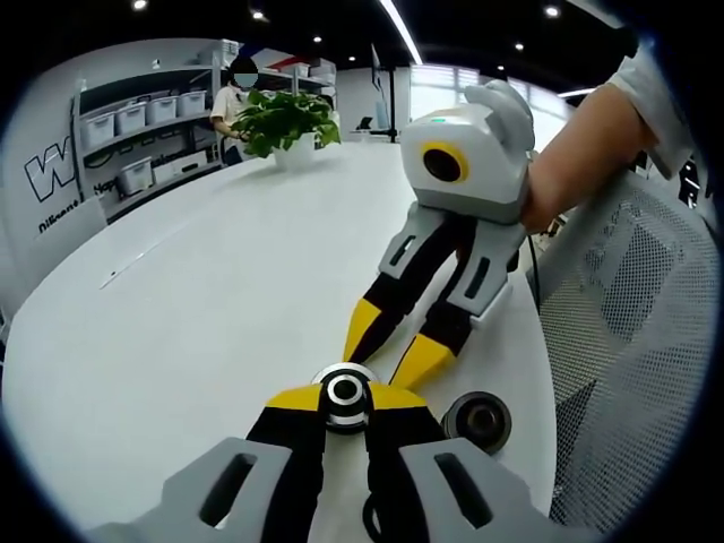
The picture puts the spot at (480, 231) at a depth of 0.132 m.
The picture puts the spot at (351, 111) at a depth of 4.180 m.
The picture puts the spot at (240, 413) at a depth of 0.121 m.
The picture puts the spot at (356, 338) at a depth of 0.148 m.
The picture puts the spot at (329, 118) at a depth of 0.676 m.
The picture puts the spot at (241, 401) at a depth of 0.129 m.
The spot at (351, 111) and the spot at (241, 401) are 5.371 m apart.
